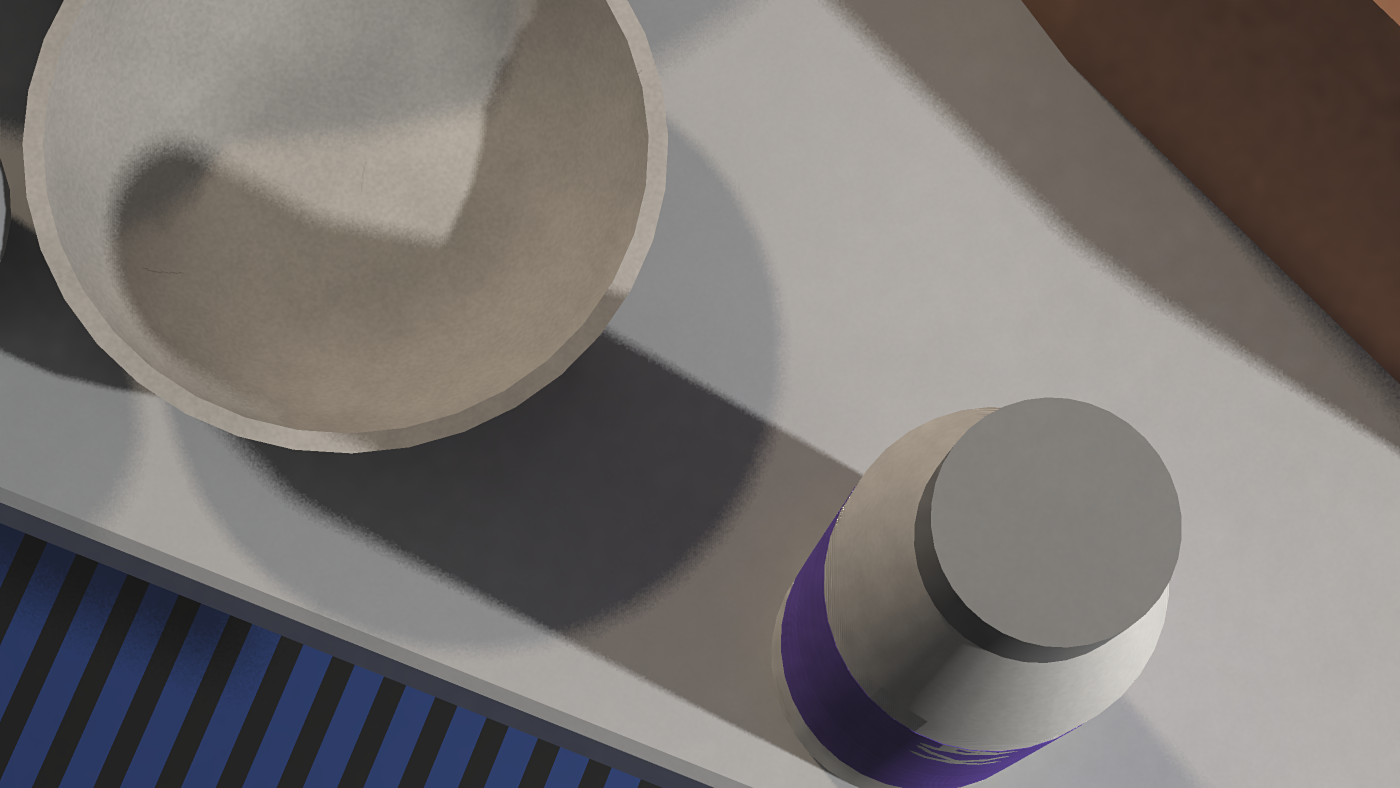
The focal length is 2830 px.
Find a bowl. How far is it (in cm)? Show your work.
Position in the image: (345, 202)
Endpoints: (34, 226), (655, 226)
Span in pixels = 655 - 34 = 621 px
Actual span ≈ 9.2 cm
Distance = focal length × actual span / span in pixels = 2830 × 9.2 / 621 = 41.9 cm
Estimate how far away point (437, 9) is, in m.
0.455
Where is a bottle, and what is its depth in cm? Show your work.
Position in the image: (978, 595)
Endpoints: (892, 444), (1057, 737)
Span in pixels = √((1057 - 892)² + (737 - 444)²) = 336 px
Actual span ≈ 4.3 cm
Distance = focal length × actual span / span in pixels = 2830 × 4.3 / 336 = 36.2 cm
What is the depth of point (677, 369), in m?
0.453
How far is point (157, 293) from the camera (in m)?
0.437
